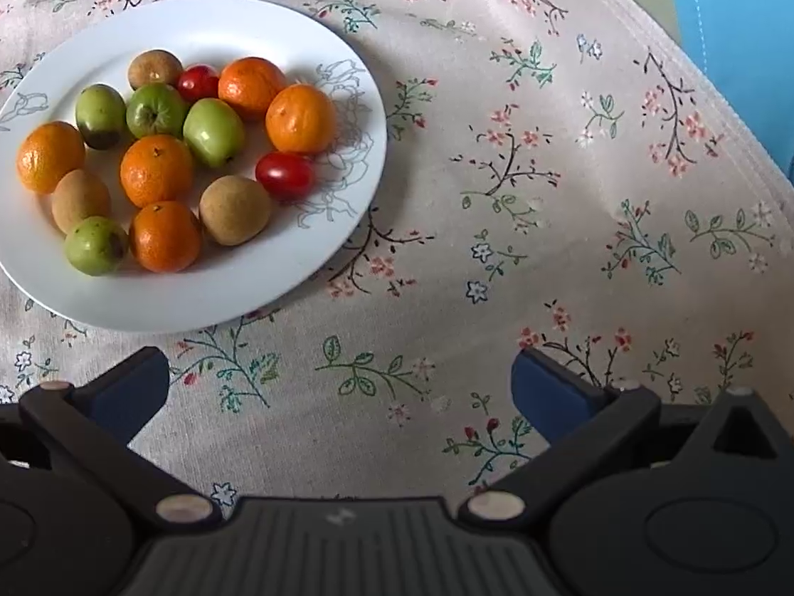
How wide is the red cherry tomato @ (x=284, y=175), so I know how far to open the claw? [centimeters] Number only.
2.6
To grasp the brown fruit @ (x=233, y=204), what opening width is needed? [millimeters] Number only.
28
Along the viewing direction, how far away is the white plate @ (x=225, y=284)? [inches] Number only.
8.1
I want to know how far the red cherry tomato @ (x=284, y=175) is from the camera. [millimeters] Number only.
221
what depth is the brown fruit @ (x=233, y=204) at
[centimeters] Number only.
20.4
